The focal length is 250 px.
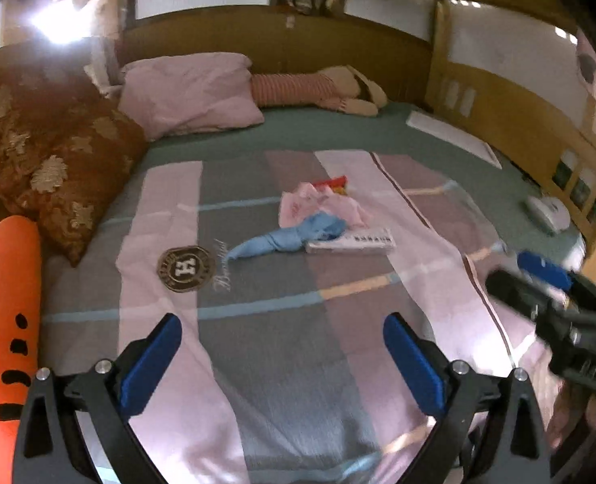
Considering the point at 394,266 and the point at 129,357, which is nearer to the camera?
the point at 129,357

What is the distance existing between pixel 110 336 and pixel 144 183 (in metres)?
0.346

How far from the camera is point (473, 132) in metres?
1.125

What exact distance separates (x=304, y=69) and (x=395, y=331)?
1.400 meters

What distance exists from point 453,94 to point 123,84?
5.758 ft

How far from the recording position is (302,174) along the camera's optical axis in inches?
20.03

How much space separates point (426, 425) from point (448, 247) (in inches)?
11.35

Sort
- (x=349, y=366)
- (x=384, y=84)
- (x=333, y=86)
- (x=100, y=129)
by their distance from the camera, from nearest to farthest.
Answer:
(x=349, y=366) → (x=100, y=129) → (x=333, y=86) → (x=384, y=84)

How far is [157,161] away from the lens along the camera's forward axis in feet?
1.706

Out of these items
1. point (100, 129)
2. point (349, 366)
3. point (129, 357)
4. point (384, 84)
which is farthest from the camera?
point (384, 84)

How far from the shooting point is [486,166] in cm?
75.9

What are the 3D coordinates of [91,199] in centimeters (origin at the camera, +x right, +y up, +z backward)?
(-35.4, 7.7, -31.4)

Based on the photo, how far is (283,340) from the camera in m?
0.256

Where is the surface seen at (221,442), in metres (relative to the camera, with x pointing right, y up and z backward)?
(-0.068, -0.187, -0.166)

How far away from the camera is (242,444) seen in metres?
0.169

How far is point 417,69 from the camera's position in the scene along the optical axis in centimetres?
123.1

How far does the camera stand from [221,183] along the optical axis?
0.463 metres

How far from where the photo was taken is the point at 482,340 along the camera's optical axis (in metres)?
0.260

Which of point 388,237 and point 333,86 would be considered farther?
point 333,86

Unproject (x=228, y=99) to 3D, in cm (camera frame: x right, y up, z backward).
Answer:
(-21.9, 46.5, -68.9)

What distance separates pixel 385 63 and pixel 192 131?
4.178 ft

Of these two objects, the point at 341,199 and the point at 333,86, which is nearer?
the point at 341,199

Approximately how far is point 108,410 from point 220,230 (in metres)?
0.341
